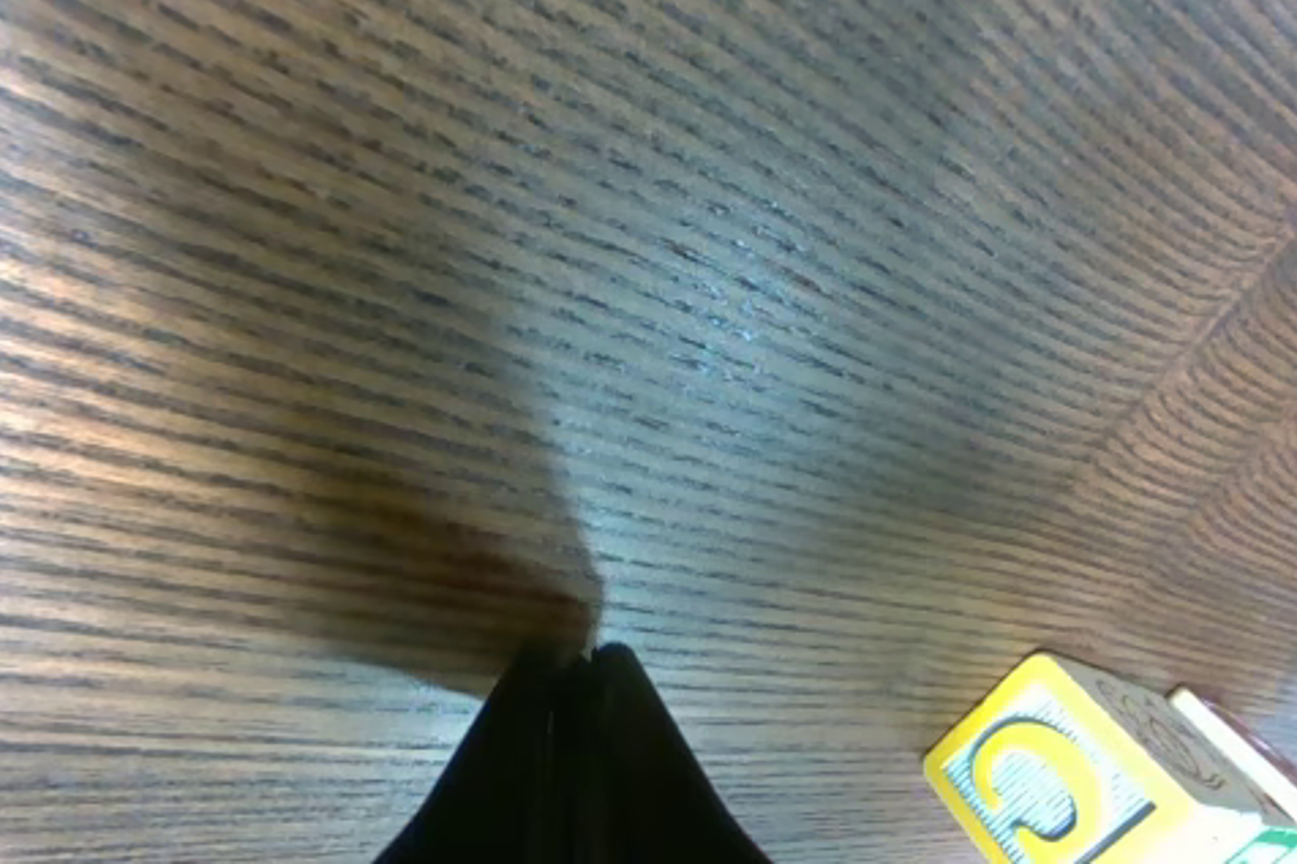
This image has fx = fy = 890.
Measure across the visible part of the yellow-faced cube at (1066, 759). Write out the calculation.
Actual size ≈ 5.0 cm
Edges: (925, 759), (1224, 759)
Size in the image = 1224 - 925 = 299 px
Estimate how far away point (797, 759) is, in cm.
13.2
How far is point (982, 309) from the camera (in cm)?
9.2
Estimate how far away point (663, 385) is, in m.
0.082
